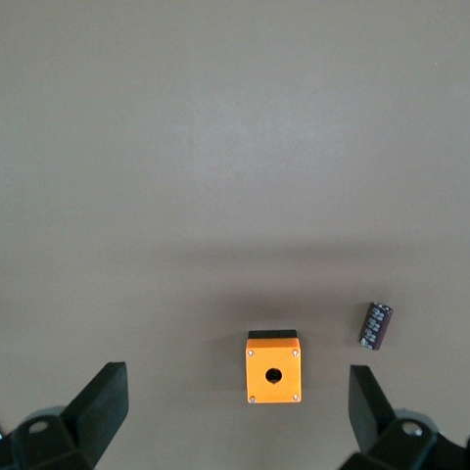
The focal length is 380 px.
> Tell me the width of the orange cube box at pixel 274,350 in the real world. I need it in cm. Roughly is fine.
~7 cm.
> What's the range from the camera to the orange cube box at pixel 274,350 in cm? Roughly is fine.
~50 cm.
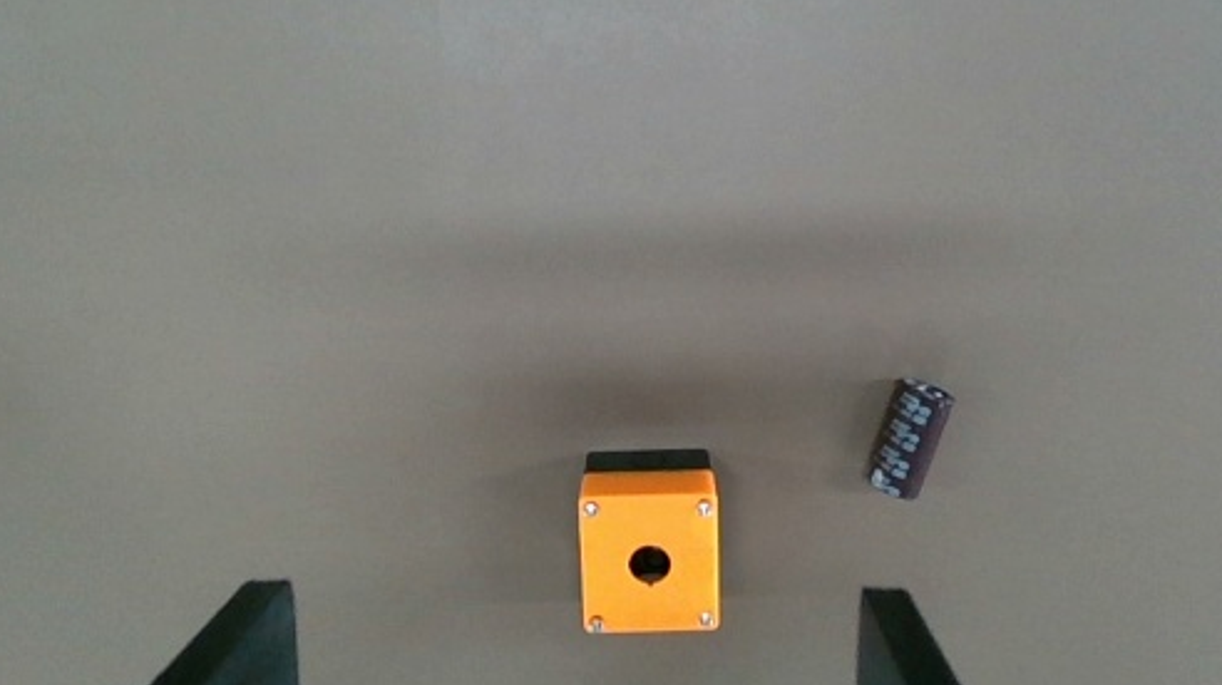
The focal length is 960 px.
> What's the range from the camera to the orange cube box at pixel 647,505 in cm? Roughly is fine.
~50 cm.
